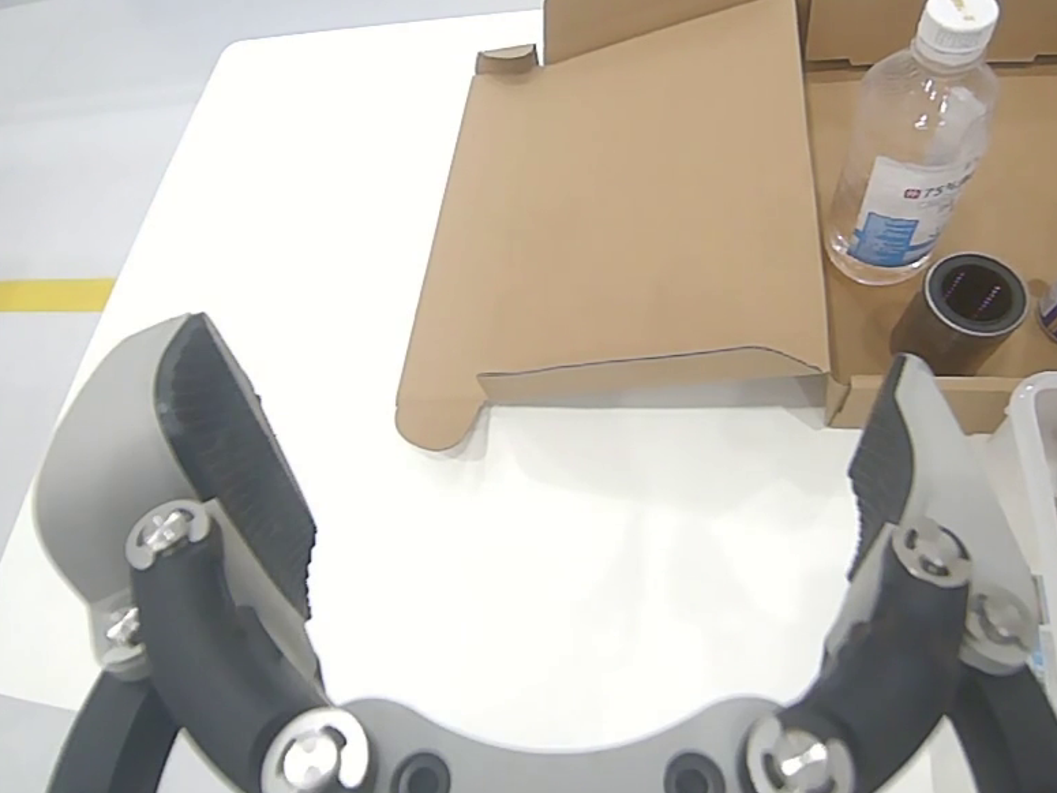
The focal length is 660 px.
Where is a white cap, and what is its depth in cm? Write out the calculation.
Pixel: (960, 17)
Edges: (922, 15), (990, 37)
Size in pixels = √((990 − 922)² + (37 − 15)²) = 71 px
Physical size ≈ 3.0 cm
Distance from the camera = focal length × physical size ÷ size in pixels = 660 × 3.0 ÷ 71 = 27.9 cm
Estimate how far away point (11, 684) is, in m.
0.40
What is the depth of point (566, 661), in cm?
35.0
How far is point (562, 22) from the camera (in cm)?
52.5
